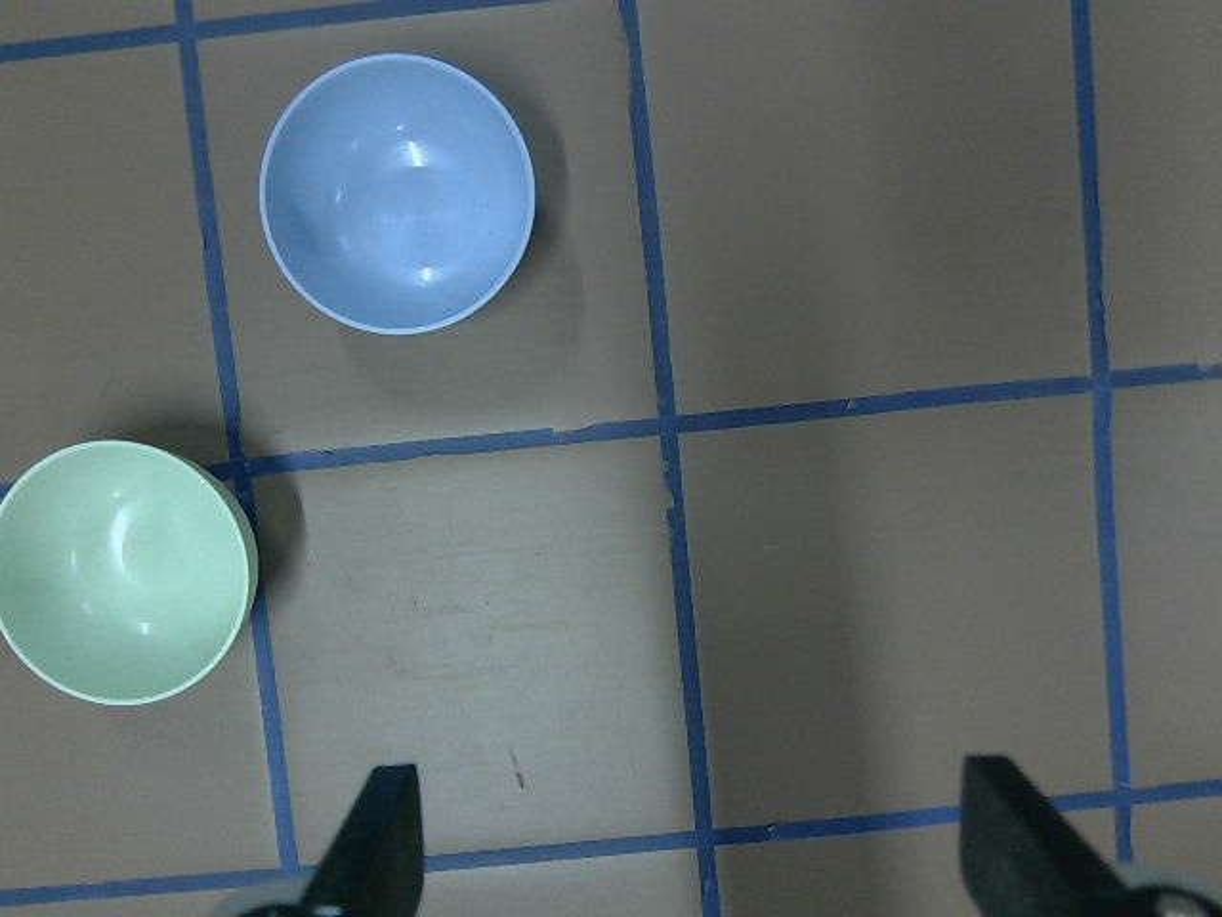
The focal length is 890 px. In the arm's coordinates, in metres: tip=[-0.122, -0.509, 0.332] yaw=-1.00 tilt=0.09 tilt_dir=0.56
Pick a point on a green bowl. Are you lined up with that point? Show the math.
Green bowl: at (126, 574)
Spot straight below the gripper: (643, 549)
Error right in the image ≈ -0.289 m
Error up in the image ≈ -0.007 m
Image right, in the arm's axes = (cos(yaw), sin(yaw)) = (cos(-1.00), sin(-1.00)) = (0.540, -0.841)
Image up, in the arm's axes = (-sin(yaw), cos(yaw)) = (0.841, 0.540)
Move = error right · image right + error up · image up = -0.289 · (0.540, -0.841) + (-0.007) · (0.841, 0.540) = (-0.162, 0.239) m
Goal = tip + move = (-0.122, -0.509) + (-0.162, 0.239) = (-0.284, -0.270) m
Length of the move = √((-0.162)² + 0.239²) = 0.289 m
Lined up (within 0.02 m)? 0.289 ≥ 0.02, so no
